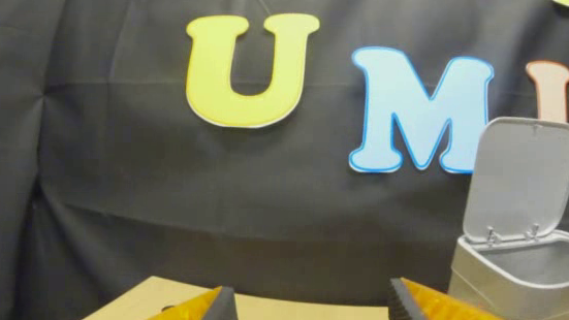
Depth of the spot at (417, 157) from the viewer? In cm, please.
It's 68.5 cm away.
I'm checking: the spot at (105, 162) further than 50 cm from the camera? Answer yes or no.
Yes.
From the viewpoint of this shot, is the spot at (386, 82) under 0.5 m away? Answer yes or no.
No.
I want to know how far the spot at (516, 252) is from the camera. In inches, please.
16.3 in or so.
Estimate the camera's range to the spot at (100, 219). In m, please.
Maybe 0.814 m.
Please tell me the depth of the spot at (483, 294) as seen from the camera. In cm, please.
About 31.5 cm from the camera.
